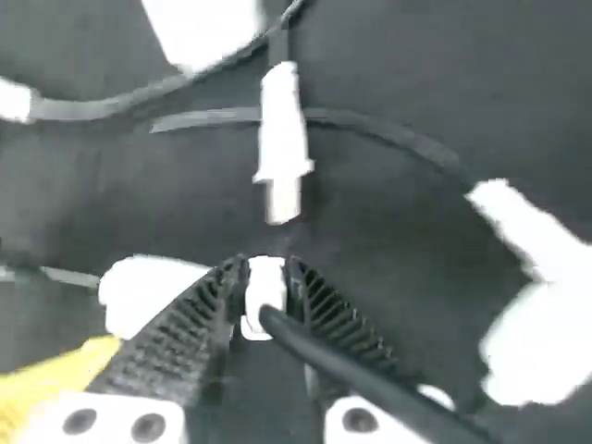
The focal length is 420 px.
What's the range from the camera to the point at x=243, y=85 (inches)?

About 6.5 inches.

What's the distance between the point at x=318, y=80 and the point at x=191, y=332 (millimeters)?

About 105 millimeters.

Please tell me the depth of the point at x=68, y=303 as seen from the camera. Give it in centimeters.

About 19.2 centimeters.

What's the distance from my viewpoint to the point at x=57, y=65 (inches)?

About 7.1 inches.

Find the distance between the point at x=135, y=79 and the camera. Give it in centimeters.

About 17.4 centimeters.

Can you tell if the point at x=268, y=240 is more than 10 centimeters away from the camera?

Yes.

